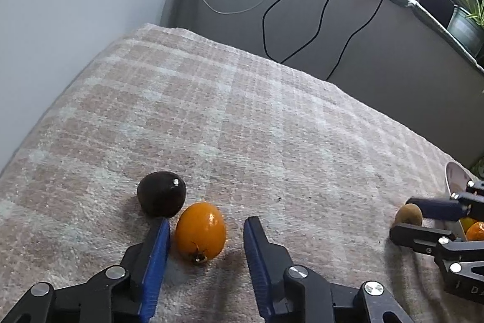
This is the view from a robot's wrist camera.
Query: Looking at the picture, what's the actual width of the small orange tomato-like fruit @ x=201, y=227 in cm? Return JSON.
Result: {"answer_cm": 2.3}
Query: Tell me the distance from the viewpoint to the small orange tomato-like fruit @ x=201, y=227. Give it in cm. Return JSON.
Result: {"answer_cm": 10.9}
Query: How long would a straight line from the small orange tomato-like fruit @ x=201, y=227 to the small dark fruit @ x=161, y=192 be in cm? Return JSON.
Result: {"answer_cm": 2.5}
